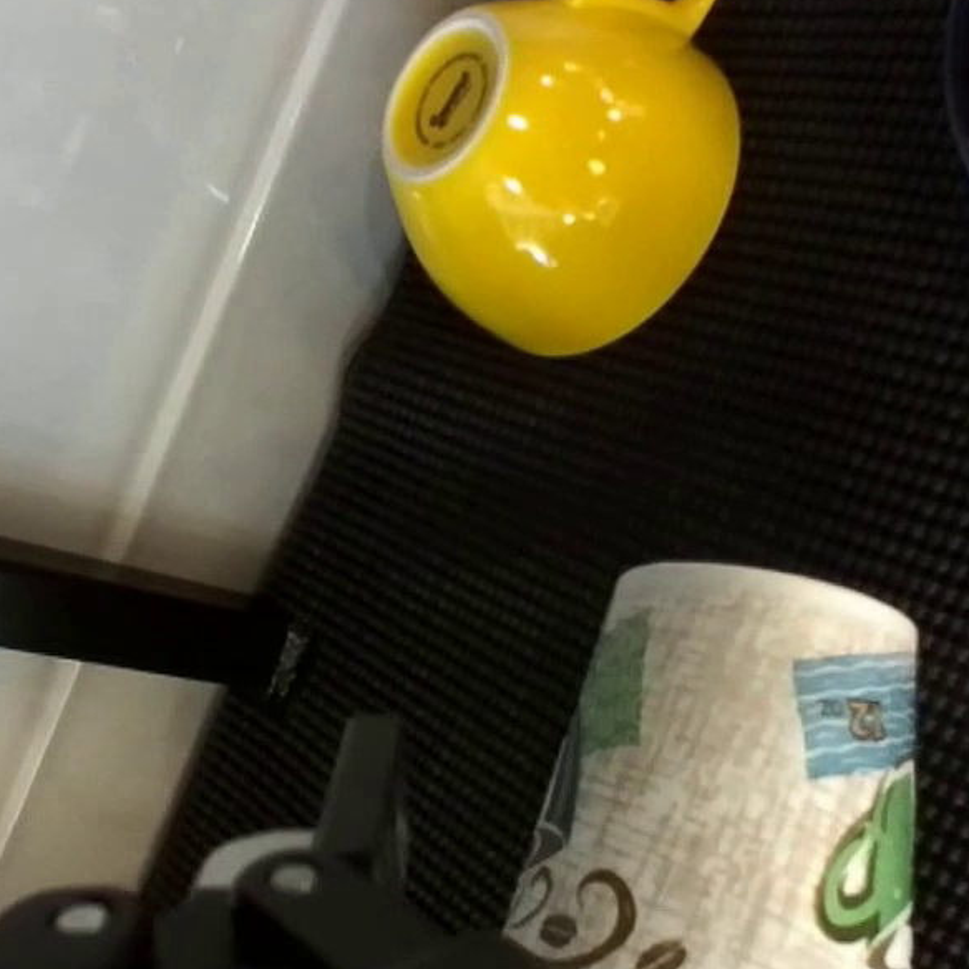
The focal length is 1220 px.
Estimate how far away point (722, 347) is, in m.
0.28
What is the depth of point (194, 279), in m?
0.36
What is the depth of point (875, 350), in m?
0.26
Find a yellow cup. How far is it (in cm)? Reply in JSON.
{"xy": [561, 133], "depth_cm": 27.8}
